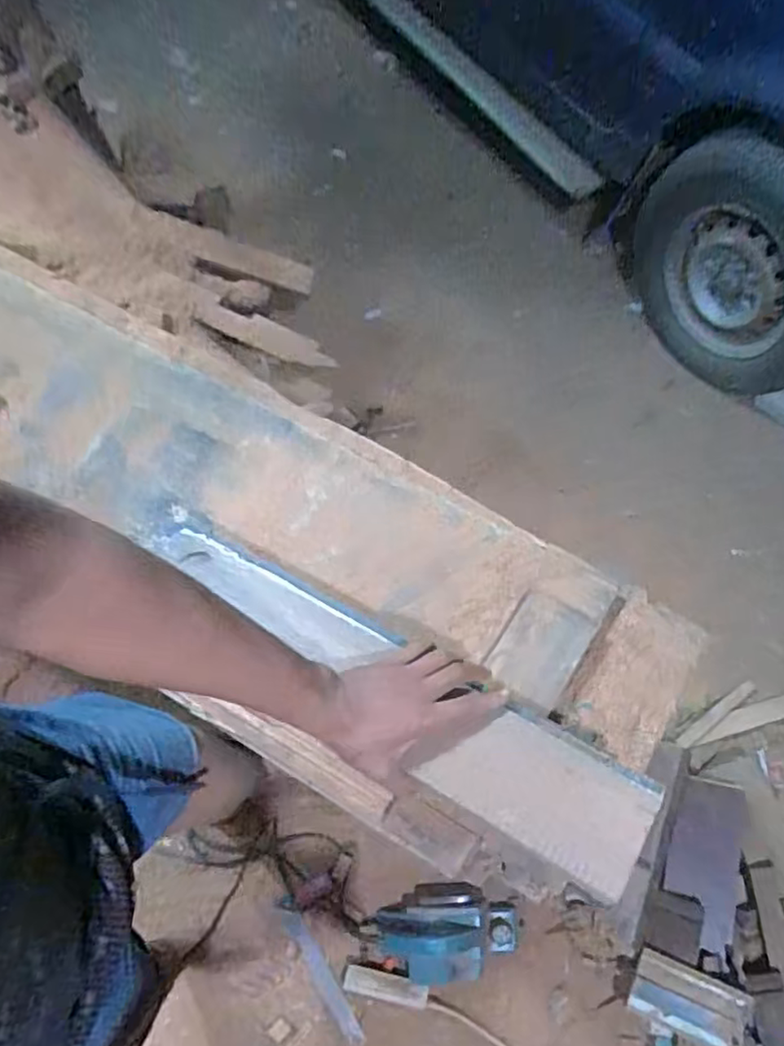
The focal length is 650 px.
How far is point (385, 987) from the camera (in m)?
1.215
